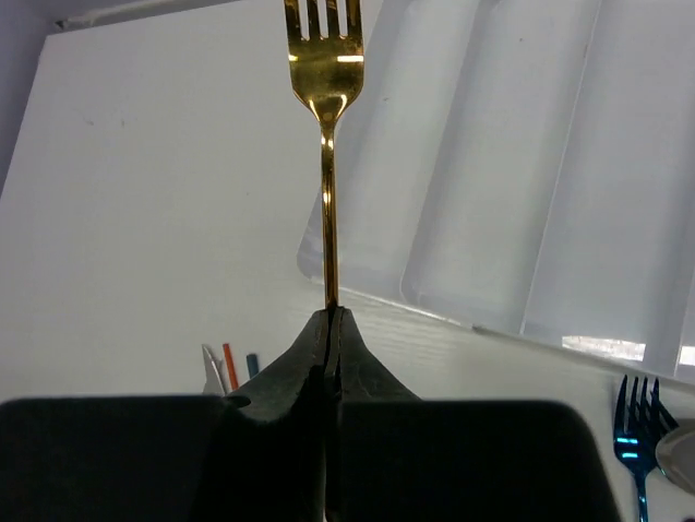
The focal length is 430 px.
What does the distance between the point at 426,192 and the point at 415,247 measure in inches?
1.73

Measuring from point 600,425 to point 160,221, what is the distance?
0.408 metres

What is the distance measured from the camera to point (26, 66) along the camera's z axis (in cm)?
55.9

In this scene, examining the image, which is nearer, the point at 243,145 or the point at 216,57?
the point at 243,145

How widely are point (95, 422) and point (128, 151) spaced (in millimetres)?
509

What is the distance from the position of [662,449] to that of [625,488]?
0.105 feet

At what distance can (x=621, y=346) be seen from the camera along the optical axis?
0.871 ft

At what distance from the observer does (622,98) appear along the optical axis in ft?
0.978

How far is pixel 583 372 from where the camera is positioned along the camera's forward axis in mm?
273

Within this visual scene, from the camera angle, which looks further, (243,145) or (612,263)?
(243,145)

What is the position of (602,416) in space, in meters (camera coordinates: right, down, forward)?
(0.158, 0.096, 0.263)

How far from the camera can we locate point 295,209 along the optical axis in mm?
379

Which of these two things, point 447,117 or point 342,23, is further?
point 447,117

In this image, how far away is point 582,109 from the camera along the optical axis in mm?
306

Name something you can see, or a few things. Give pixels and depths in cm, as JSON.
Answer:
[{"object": "slim gold metal fork", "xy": [325, 75], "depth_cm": 13.4}]

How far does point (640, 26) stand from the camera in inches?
12.00

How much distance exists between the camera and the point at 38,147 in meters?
0.531

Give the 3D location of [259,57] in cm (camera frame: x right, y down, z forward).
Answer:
(-9.0, -20.6, 43.6)
